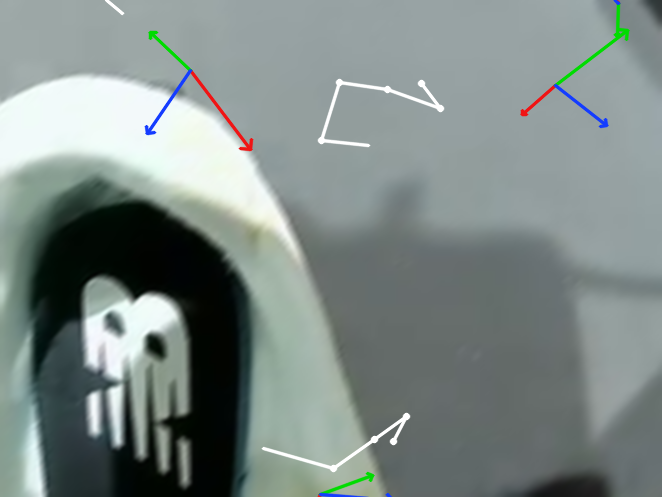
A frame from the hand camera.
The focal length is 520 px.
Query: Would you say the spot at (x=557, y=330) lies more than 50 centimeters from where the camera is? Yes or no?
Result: no
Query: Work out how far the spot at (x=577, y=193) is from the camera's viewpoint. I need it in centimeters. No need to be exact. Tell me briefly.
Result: It's roughly 24 centimeters from the lens.
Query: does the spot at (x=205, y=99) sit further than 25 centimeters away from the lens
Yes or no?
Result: no
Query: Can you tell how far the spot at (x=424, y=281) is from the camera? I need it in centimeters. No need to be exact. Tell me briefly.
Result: About 20 centimeters from the camera.
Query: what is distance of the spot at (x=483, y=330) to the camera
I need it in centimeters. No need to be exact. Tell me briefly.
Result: Approximately 21 centimeters.
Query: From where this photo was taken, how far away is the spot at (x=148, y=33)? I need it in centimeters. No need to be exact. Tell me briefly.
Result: Estimated at 19 centimeters.
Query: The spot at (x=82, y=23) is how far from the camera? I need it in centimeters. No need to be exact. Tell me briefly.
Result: 19 centimeters or so.
